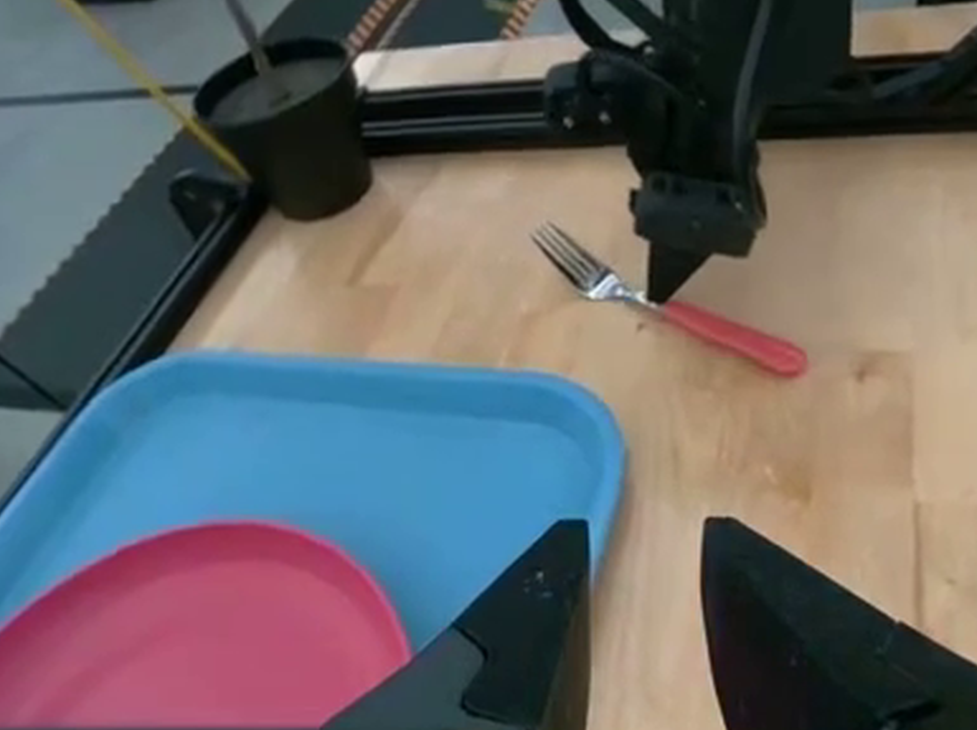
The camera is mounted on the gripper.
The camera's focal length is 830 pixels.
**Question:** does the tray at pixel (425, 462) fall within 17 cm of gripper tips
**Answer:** no

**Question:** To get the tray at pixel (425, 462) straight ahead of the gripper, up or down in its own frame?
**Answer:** down

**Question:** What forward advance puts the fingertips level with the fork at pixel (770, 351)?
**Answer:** 0.343 m

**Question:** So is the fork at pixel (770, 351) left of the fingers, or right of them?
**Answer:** right

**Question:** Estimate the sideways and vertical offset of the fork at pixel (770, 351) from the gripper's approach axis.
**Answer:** right: 0.099 m, down: 0.063 m

